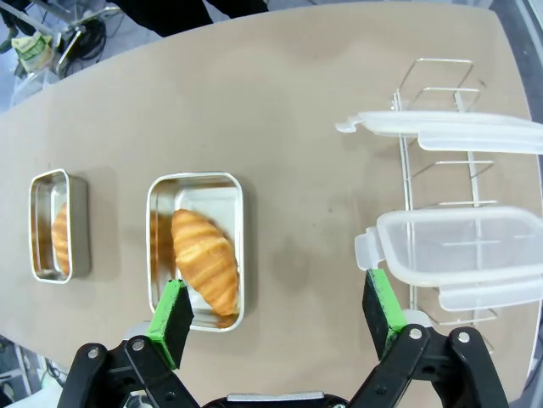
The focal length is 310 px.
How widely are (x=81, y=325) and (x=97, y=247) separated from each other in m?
0.159

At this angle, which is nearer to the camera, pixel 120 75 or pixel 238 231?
pixel 238 231

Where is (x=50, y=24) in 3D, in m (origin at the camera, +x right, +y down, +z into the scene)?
(-1.780, -1.500, 1.686)

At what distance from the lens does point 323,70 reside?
0.378 meters

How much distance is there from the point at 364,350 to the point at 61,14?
94.77 inches

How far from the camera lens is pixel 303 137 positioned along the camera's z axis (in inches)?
15.03

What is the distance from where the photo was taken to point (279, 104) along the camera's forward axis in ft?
1.281

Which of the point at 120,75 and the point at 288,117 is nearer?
the point at 288,117

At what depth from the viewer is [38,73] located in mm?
1556

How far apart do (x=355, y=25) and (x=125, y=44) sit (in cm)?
164.5

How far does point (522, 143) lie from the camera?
0.579 feet

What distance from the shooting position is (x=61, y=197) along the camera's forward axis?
47.8cm

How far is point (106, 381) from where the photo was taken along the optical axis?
0.081 meters

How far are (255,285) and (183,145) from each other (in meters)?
0.217

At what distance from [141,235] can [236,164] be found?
0.587ft

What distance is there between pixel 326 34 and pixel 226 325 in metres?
0.405

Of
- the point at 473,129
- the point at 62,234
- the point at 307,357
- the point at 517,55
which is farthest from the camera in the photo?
the point at 517,55

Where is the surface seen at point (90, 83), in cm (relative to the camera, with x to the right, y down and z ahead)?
(-33.9, -23.8, 47.6)

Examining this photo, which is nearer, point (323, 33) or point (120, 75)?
point (323, 33)

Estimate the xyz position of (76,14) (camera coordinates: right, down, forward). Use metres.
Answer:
(-1.388, -1.395, 1.563)

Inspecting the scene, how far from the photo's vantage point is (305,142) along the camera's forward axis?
1.249 feet

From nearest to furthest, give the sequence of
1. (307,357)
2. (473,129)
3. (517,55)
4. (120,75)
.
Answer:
1. (473,129)
2. (307,357)
3. (120,75)
4. (517,55)

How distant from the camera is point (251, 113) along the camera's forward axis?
1.308 feet
